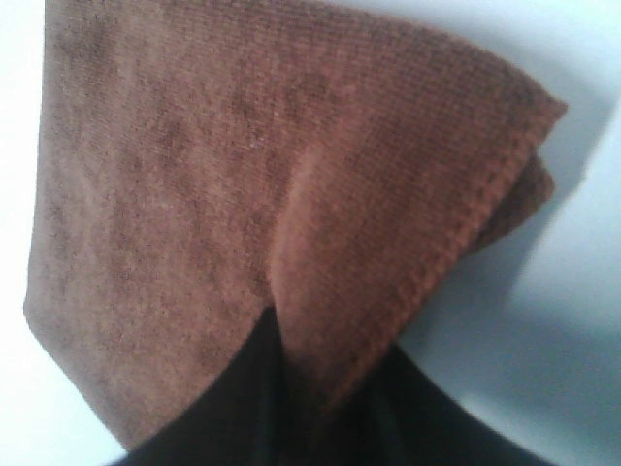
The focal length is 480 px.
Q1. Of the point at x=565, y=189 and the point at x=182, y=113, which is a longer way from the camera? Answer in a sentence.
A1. The farther one is the point at x=182, y=113.

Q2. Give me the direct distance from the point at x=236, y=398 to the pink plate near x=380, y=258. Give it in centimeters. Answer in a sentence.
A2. This photo doesn't show any pink plate.

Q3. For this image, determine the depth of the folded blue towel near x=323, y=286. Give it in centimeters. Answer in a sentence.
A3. This image doesn't seem to have a folded blue towel in it.

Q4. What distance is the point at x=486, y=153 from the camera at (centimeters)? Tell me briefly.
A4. About 8.3 centimetres.

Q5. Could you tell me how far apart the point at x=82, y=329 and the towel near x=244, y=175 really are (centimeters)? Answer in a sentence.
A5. They're about 10.6 centimetres apart.

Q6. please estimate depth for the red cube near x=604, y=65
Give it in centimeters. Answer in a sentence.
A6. I'd need a view that shows the red cube, and this one doesn't.

